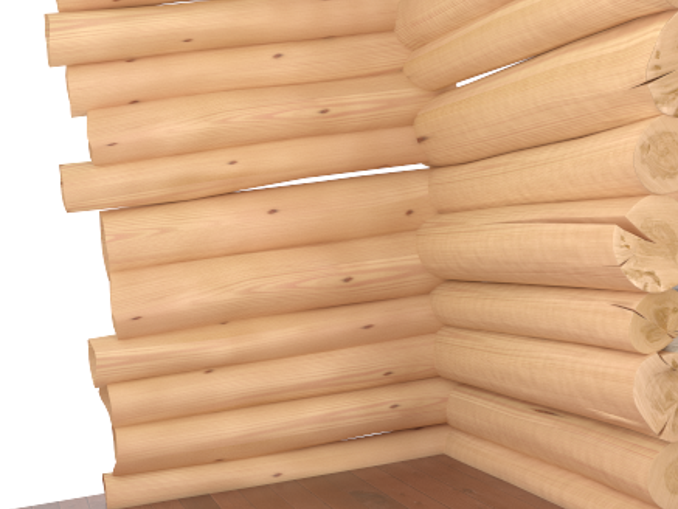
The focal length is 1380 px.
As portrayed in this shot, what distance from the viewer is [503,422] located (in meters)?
8.46

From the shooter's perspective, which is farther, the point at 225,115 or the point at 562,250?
the point at 225,115

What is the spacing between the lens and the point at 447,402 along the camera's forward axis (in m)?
9.52

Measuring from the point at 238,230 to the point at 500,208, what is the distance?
6.26ft

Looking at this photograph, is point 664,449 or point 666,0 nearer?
point 666,0

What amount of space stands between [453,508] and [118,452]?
240 cm

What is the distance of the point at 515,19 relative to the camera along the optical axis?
744 cm

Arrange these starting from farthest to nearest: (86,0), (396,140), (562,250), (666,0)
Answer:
(396,140)
(86,0)
(562,250)
(666,0)

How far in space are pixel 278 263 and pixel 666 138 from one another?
11.4 ft

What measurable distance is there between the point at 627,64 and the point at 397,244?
3322mm

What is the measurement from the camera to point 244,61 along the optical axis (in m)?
9.20

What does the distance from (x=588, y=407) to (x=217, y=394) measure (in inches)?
116

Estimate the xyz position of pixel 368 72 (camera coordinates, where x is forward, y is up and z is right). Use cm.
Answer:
(946, 125, 20)

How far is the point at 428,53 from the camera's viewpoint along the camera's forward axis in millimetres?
8965

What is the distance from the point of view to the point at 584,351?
719 centimetres

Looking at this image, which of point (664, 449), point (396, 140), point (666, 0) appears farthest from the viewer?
point (396, 140)

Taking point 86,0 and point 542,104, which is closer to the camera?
point 542,104

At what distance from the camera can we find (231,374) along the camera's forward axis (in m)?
9.23

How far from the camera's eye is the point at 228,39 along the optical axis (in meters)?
9.13

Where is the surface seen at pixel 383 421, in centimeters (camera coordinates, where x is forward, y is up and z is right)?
(943, -114, 30)

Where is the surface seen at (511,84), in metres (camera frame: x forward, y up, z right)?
(7.71, 0.95, 0.96)

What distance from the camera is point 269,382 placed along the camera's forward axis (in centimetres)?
927

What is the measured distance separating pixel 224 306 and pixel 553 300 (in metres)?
2.53
